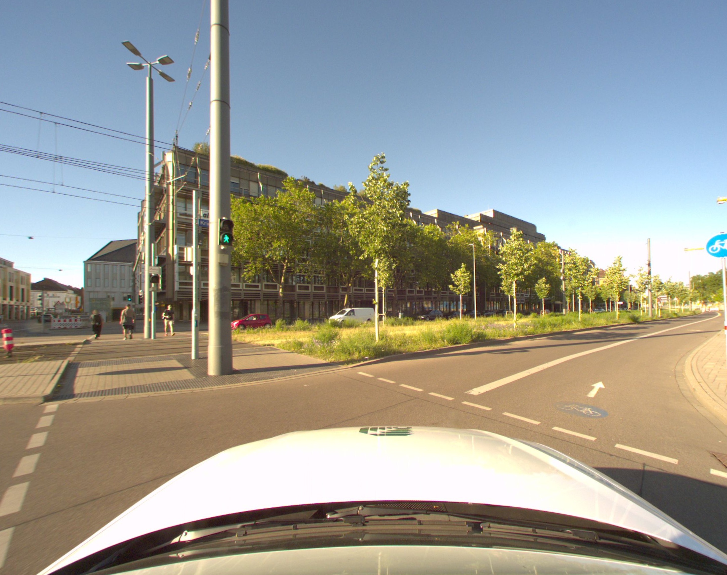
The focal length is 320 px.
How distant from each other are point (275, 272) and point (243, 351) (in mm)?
37996

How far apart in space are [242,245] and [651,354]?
115 ft

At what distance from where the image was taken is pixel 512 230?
1718 centimetres

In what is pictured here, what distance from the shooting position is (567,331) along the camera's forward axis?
17.8 meters

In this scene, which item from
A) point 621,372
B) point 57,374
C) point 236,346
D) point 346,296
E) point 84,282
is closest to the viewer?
point 57,374

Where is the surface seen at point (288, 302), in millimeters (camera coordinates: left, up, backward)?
(12443, -2528, -54651)

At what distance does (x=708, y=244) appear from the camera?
7522mm

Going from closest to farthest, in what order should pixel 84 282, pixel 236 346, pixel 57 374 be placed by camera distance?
pixel 57 374 → pixel 236 346 → pixel 84 282

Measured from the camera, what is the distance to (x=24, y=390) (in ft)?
17.8

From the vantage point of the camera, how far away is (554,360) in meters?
8.82

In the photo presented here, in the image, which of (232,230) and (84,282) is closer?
(232,230)

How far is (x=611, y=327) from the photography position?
2261cm

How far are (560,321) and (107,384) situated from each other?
2481cm

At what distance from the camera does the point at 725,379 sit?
5957mm

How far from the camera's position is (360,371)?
7236mm

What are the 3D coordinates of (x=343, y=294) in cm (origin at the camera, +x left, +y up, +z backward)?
(313, -115, -5225)

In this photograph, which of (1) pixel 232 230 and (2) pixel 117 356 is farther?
(2) pixel 117 356

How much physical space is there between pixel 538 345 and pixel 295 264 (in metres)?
39.3

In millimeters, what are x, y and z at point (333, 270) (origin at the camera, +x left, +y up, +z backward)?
(4229, 2343, -47915)

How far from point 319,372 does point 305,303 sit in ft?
142

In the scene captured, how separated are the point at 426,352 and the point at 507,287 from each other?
107ft

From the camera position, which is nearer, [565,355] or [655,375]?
[655,375]

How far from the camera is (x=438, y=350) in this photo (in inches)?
405
